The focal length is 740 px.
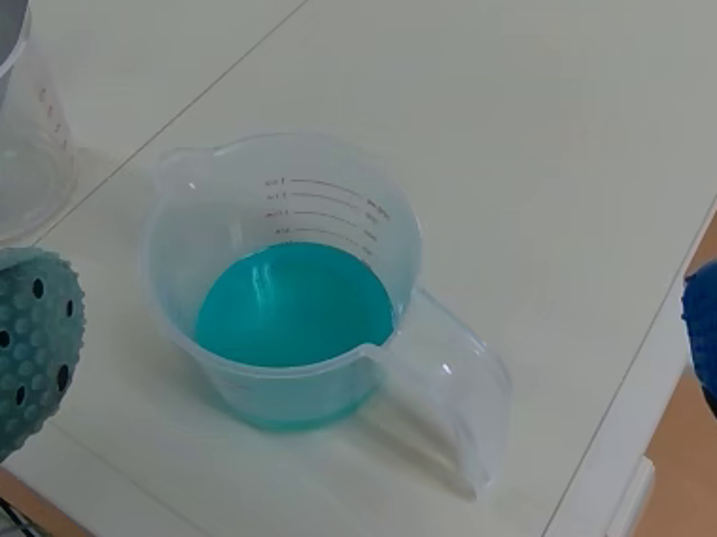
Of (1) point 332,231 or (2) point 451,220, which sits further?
(2) point 451,220

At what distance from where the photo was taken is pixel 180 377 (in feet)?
1.070

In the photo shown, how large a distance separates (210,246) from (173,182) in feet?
0.138

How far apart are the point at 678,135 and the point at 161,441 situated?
31.0 cm

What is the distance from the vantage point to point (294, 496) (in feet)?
0.993

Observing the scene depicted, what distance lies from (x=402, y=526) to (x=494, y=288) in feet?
0.388

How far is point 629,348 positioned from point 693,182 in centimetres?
11.2

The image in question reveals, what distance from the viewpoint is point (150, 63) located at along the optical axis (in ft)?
1.351

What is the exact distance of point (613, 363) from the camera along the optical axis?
13.11 inches

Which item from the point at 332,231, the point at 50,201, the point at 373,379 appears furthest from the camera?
the point at 50,201

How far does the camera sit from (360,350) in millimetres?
240

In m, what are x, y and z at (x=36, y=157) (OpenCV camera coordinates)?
(-0.137, -0.048, 0.337)

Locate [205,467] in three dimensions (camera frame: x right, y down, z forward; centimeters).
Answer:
(-6.1, 8.0, 30.8)

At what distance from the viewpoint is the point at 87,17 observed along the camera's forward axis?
0.427 meters

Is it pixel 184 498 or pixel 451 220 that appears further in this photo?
pixel 451 220

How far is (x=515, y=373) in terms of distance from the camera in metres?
0.331

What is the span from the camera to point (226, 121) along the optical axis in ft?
1.290

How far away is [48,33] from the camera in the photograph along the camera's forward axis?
1.376 feet

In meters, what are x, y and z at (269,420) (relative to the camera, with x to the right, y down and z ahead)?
(-0.035, 0.061, 0.304)

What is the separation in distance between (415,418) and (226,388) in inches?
3.25

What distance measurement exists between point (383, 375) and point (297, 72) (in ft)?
0.653

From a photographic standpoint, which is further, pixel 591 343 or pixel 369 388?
pixel 591 343

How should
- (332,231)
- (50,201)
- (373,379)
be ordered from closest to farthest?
(373,379), (332,231), (50,201)
